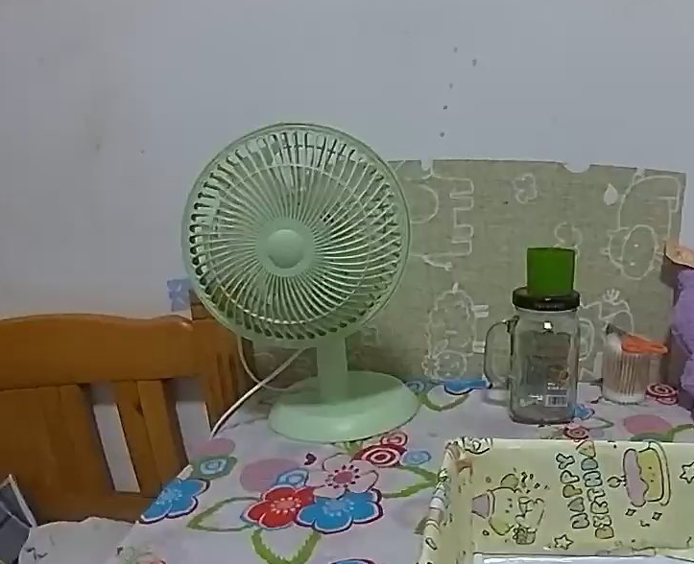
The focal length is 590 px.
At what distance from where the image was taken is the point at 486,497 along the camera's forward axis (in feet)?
1.173

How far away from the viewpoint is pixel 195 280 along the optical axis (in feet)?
1.887

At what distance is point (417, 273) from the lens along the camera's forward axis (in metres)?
0.748

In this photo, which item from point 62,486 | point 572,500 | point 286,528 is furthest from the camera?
point 62,486

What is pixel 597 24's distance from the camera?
641 millimetres

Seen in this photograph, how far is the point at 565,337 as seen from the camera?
0.583 m

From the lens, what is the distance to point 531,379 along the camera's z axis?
58.8 cm

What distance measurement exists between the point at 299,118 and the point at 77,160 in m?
0.352

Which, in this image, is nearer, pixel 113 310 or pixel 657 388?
pixel 657 388

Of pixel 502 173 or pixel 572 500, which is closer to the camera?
pixel 572 500

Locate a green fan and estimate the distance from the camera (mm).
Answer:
(299, 257), 529 mm

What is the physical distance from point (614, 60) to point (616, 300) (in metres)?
0.312

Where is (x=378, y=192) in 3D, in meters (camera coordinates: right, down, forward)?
(0.026, -0.081, 0.530)

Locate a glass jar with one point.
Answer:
(544, 361)

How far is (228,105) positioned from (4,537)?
0.718 m

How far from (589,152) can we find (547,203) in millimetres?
84

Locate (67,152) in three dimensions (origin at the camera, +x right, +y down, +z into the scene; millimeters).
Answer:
(-430, -220, 823)

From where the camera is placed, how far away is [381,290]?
22.08 inches

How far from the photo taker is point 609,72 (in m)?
0.650
